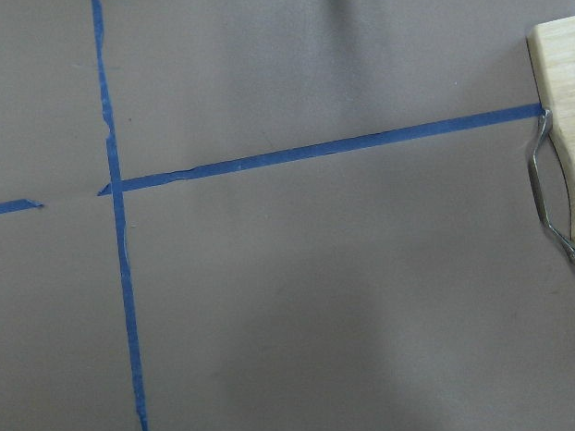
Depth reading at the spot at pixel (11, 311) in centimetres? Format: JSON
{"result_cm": 39.3}

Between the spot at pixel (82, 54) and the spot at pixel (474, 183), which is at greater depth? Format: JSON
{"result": "spot at pixel (82, 54)"}

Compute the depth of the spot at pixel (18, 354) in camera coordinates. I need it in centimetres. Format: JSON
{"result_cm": 38.9}

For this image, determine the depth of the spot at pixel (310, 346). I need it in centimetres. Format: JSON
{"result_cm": 34.8}

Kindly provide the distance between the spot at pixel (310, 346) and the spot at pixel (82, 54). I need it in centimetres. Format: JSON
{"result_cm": 33.3}

